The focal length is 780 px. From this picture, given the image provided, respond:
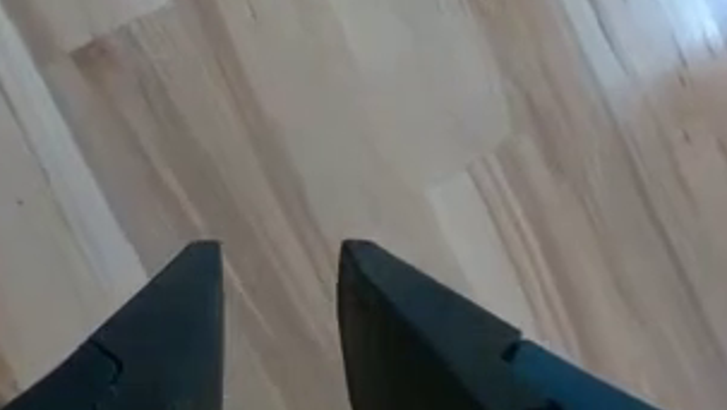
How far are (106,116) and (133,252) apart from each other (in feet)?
0.13

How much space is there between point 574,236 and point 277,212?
0.345 ft

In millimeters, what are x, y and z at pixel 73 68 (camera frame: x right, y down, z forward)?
(-80, -38, 205)

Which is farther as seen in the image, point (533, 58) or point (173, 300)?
point (533, 58)

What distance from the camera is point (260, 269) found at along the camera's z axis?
23.0cm

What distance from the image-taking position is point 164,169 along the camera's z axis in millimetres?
217

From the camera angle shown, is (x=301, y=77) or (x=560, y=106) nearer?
(x=301, y=77)

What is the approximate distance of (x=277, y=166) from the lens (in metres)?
0.23

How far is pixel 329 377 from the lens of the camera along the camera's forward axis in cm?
24.0

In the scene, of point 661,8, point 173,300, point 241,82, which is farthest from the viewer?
point 661,8

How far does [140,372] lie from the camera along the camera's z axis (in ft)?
0.22

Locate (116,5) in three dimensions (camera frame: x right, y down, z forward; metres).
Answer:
(-0.069, -0.056, 0.210)

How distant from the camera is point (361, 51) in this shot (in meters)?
0.24

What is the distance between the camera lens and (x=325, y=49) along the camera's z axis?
23.8 centimetres

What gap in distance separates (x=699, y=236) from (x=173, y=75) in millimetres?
195

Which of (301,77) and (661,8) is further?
(661,8)

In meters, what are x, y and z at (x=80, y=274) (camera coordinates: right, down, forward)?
(-0.078, 0.020, 0.207)

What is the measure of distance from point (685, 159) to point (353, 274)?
22.8 centimetres

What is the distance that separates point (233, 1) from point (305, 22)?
0.92 inches

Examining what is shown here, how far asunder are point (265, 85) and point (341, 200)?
0.04 meters

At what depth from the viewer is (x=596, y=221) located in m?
0.28

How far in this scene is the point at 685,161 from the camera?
0.30 m

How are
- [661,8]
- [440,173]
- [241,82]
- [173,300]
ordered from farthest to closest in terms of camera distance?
[661,8] → [440,173] → [241,82] → [173,300]
